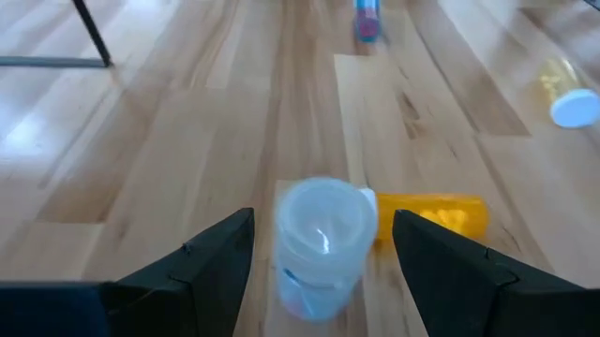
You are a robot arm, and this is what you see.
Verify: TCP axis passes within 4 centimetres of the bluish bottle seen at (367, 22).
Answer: No
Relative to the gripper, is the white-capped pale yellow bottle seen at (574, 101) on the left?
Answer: No
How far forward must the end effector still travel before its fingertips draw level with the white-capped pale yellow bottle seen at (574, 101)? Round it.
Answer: 12 centimetres in the pointing direction.
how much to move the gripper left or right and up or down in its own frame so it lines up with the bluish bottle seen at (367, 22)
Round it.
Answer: Shift 5 centimetres right and 9 centimetres up.
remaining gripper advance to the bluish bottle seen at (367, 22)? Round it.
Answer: 22 centimetres more.
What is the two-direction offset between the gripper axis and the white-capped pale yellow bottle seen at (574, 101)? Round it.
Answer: You'd move 18 centimetres right and 3 centimetres up.
